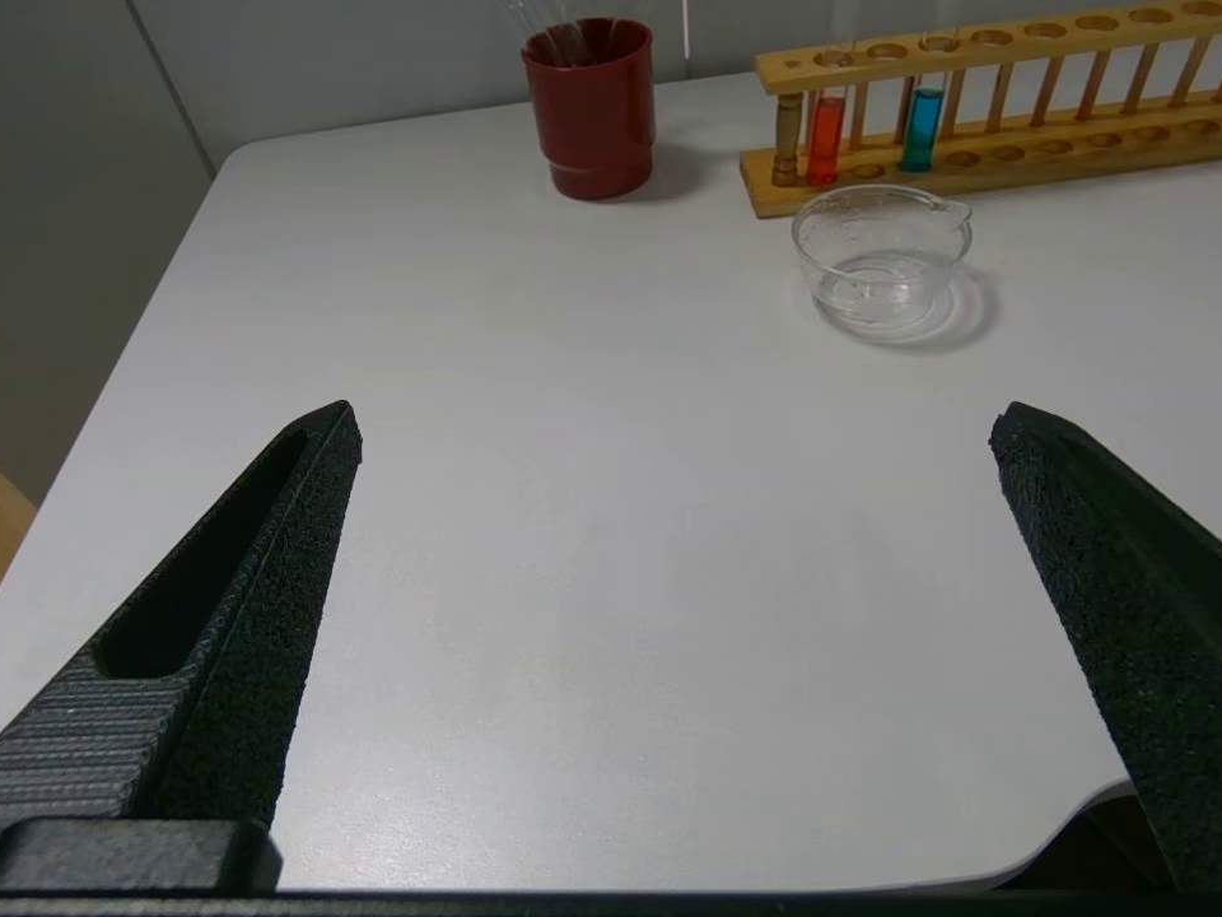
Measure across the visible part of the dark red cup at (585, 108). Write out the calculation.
Real span ~ 7.3 cm
Opposite edges: (534, 111), (651, 106)
Span in the image = sqrt((651 - 534)**2 + (111 - 106)**2) = 117 px
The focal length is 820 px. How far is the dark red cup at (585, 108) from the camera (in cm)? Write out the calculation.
Distance = focal length * real span / span in the image = 820 * 7.3 / 117 = 51.2 cm
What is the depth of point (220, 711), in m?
0.079
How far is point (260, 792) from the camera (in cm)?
8.9
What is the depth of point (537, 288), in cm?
48.3
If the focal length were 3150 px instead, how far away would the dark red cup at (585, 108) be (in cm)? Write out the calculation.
Distance = focal length * real span / span in the image = 3150 * 7.3 / 117 = 196.5 cm
